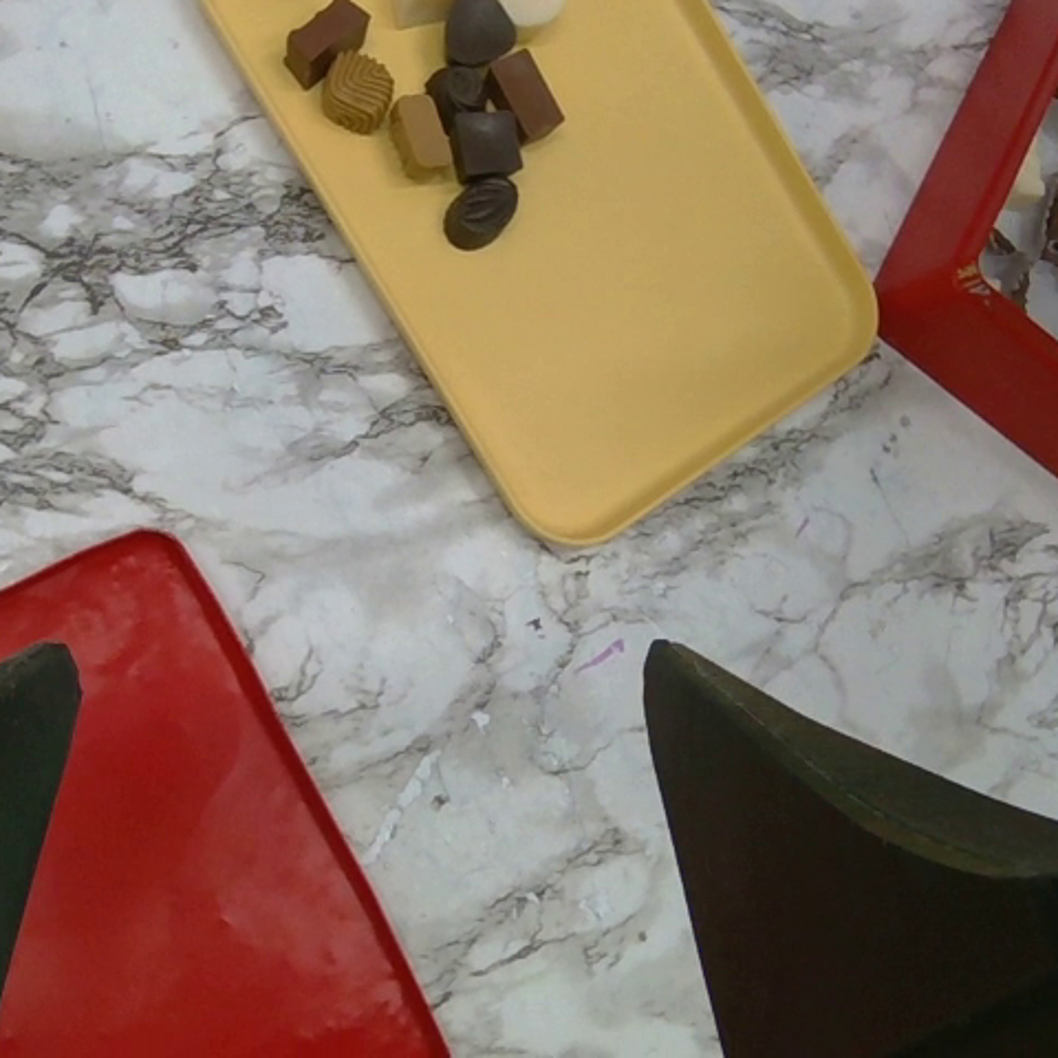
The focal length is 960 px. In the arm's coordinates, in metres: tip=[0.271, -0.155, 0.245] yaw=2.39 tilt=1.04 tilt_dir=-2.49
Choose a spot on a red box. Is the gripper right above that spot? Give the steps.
Red box: at (955, 329)
Spot straight below the gripper: (215, 673)
Offset right in the image ~ 0.330 m
Offset up in the image ~ 0.157 m
Image right, in the arm's axes = (cos(yaw), sin(yaw)) = (cos(2.39), sin(2.39)) = (-0.731, 0.683)
Image up, in the arm's axes = (-sin(yaw), cos(yaw)) = (-0.683, -0.731)
Move = offset right * image right + offset up * image up = 0.330 * (-0.731, 0.683) + 0.157 * (-0.683, -0.731) = (-0.348, 0.111) m
New position = tip + move = (0.271, -0.155) + (-0.348, 0.111) = (-0.077, -0.044) m
Length of the move = sqrt((-0.348)**2 + 0.111**2) = 0.365 m
Lined up (within 0.02 m)? 0.365 >= 0.02, so no
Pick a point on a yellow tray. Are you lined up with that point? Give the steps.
Yellow tray: at (664, 307)
Spot straight below the gripper: (215, 673)
Offset right in the image ~ 0.198 m
Offset up in the image ~ 0.166 m
Image right, in the arm's axes = (cos(yaw), sin(yaw)) = (cos(2.39), sin(2.39)) = (-0.731, 0.683)
Image up, in the arm's axes = (-sin(yaw), cos(yaw)) = (-0.683, -0.731)
Move = offset right * image right + offset up * image up = 0.198 * (-0.731, 0.683) + 0.166 * (-0.683, -0.731) = (-0.258, 0.014) m
New position = tip + move = (0.271, -0.155) + (-0.258, 0.014) = (0.013, -0.141) m
Length of the move = sqrt((-0.258)**2 + 0.014**2) = 0.258 m
Lined up (within 0.02 m)? 0.258 >= 0.02, so no
